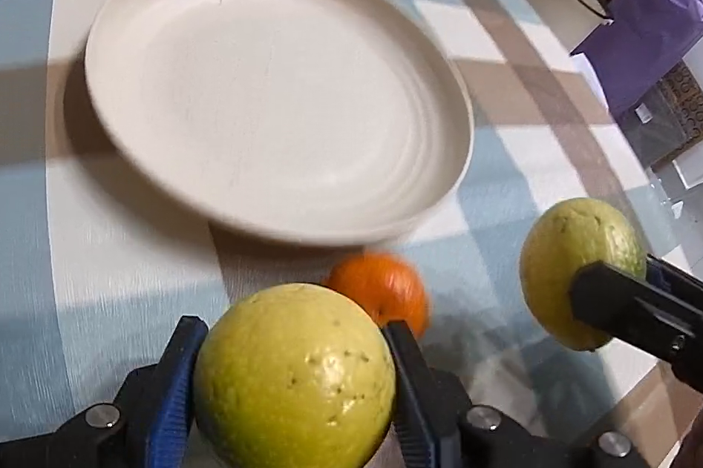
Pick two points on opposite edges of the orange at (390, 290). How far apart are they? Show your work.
Actual size: about 4.0 cm
Edges: (345, 258), (430, 319)
Size in the image = sqrt((430 - 345)^2 + (319 - 258)^2) = 105 px
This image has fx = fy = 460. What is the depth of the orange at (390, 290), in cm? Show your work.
Distance = focal length * actual size / size in the image = 460 * 4.0 / 105 = 17.5 cm
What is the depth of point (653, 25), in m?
0.95
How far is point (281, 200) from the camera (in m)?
0.20
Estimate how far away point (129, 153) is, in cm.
16.2
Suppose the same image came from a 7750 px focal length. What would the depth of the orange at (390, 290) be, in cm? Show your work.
Distance = focal length * actual size / size in the image = 7750 * 4.0 / 105 = 295.2 cm
